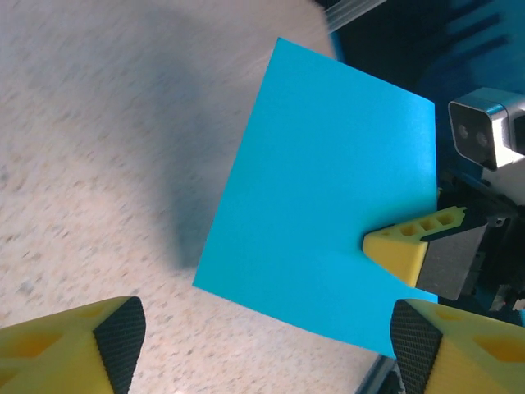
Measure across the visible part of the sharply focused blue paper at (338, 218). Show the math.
Actual size ~ 17.0 cm
Opposite edges: (301, 326), (386, 83)
Size in pixels = sqrt((386 - 301)**2 + (326 - 83)**2) = 257 px
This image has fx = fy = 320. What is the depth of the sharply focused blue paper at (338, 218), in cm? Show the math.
Distance from the camera = focal length * actual size / size in pixels = 320 * 17.0 / 257 = 21.2 cm
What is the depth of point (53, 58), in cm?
24.1
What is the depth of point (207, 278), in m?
0.214
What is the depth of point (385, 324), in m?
0.226
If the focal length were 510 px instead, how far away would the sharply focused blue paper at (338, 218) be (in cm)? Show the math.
Distance from the camera = focal length * actual size / size in pixels = 510 * 17.0 / 257 = 33.7 cm
